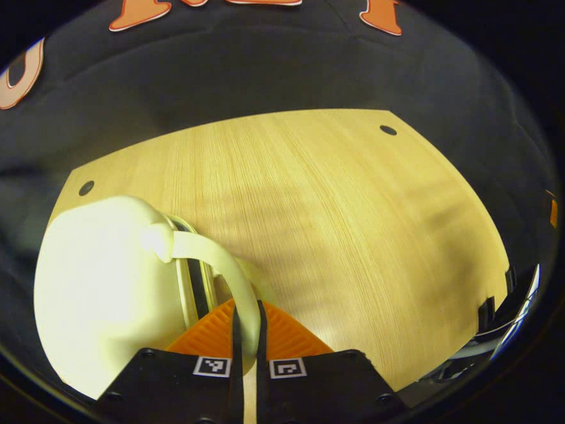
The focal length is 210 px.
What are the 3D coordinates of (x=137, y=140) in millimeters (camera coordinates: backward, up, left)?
(-422, 228, 384)

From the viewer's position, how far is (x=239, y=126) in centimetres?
47.6

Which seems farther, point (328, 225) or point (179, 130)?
point (179, 130)

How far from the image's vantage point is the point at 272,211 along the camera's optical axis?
1.086 ft

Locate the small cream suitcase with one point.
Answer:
[104, 289]

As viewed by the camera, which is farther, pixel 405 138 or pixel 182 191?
pixel 405 138

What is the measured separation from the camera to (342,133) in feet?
1.546

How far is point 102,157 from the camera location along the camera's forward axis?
43.4cm

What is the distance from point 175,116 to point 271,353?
54.7cm

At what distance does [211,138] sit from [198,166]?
11.2 centimetres

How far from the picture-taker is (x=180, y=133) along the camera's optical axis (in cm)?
47.1

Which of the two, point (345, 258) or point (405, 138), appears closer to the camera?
point (345, 258)

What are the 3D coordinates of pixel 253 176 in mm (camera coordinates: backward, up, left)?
(-374, 76, 54)

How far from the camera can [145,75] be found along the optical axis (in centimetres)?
26.2

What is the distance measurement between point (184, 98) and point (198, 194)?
0.277m

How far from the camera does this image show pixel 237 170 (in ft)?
1.261

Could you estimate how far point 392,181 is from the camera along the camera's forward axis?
38.3cm

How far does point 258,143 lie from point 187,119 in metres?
0.208
